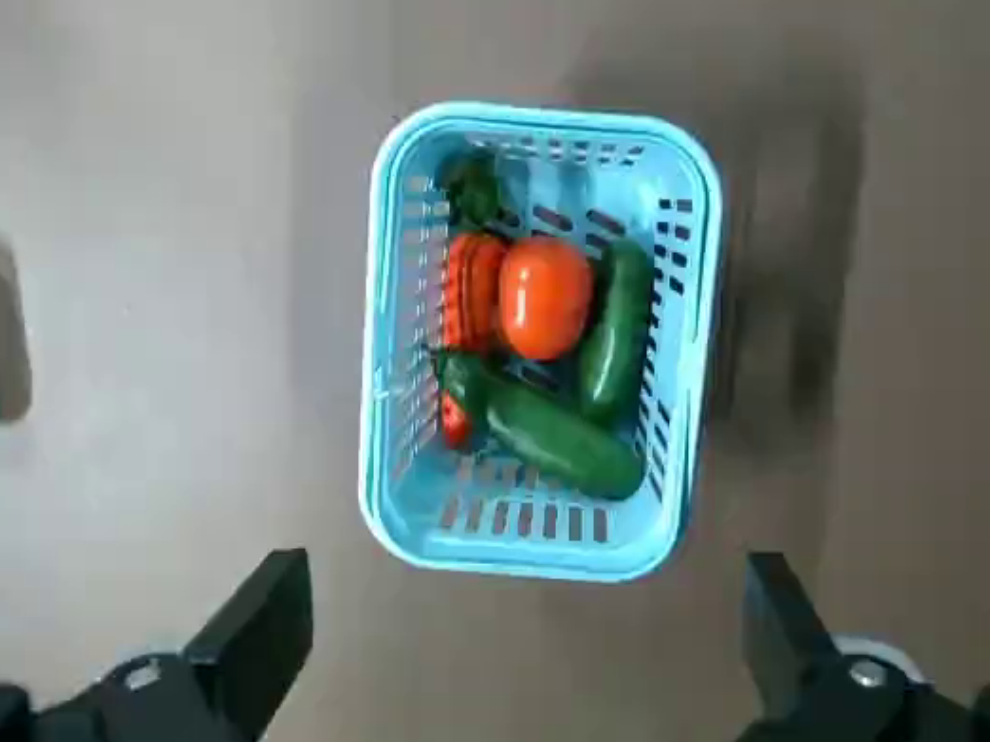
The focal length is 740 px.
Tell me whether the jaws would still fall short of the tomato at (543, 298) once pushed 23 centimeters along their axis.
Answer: yes
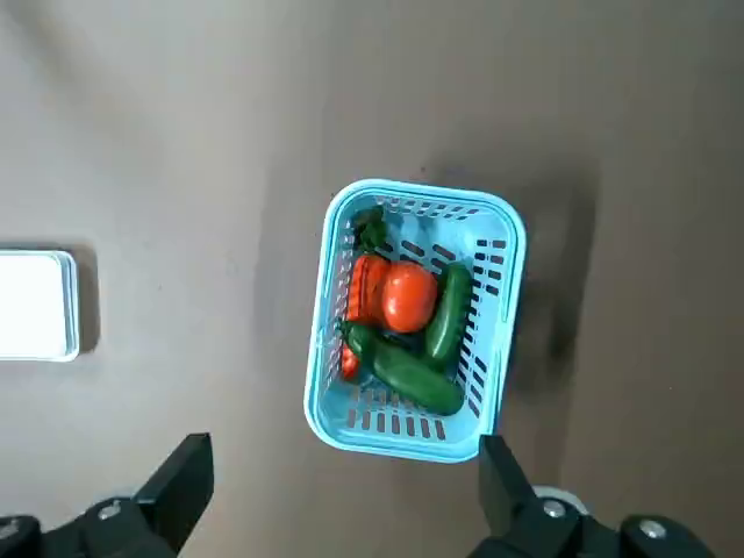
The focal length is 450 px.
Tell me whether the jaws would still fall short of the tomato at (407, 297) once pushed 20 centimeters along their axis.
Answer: yes
